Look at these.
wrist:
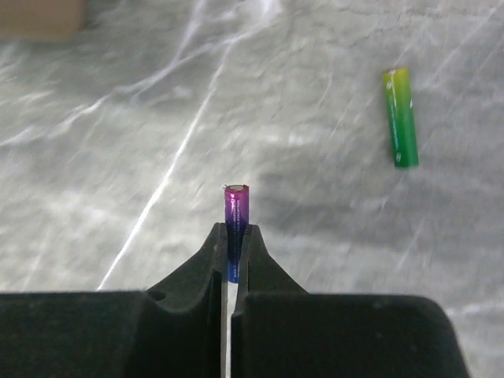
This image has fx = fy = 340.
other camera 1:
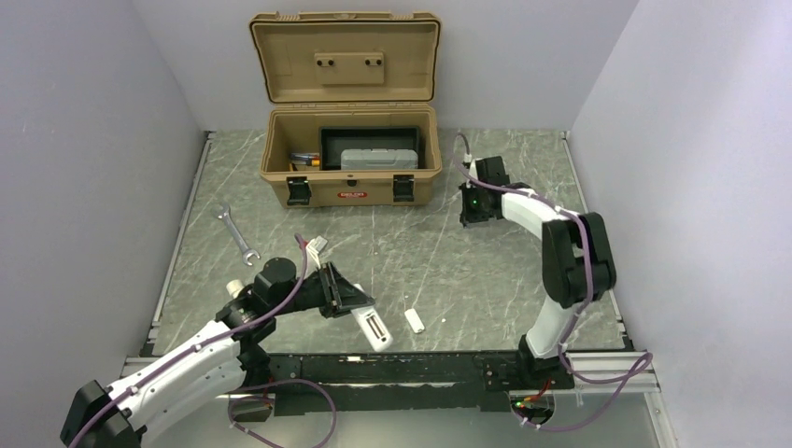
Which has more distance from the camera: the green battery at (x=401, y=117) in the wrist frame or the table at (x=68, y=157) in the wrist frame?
The table
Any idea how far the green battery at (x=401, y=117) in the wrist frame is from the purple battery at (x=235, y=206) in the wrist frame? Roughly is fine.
8 centimeters
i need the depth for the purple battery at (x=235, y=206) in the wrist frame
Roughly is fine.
14 centimeters
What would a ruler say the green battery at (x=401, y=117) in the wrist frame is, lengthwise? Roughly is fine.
4 centimeters
